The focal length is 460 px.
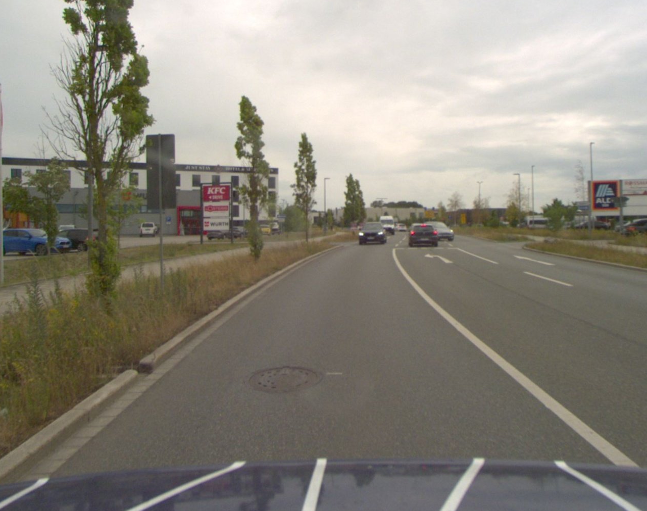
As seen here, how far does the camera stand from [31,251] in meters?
25.6

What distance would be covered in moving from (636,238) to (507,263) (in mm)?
14939

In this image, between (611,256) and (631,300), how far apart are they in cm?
1083

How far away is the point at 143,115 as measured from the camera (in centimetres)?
715

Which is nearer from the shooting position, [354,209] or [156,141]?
[156,141]

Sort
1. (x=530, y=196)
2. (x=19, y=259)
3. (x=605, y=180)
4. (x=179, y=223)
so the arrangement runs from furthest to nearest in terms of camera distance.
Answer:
(x=179, y=223) > (x=530, y=196) > (x=605, y=180) > (x=19, y=259)

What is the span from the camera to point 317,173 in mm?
28383

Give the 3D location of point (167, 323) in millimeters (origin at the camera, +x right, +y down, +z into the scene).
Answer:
(-2282, 985, 6862)

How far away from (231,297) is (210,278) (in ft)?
12.5

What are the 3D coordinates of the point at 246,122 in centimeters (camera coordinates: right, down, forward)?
(-299, -513, 1758)

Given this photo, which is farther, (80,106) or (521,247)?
(521,247)

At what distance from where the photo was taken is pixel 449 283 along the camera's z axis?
39.1 ft

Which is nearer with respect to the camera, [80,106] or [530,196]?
[80,106]

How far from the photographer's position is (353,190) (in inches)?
1915

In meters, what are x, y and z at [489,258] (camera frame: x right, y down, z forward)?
(6.97, 0.09, 19.61)

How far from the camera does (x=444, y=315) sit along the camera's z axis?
26.6 ft

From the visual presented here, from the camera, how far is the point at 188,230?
7277 centimetres

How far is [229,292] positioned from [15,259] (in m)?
19.6

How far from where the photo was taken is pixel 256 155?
17.4m

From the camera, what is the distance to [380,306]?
921 cm

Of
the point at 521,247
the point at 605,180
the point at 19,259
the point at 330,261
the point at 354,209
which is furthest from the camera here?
the point at 354,209

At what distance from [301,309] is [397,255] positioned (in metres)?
13.0

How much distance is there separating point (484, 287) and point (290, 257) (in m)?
10.8
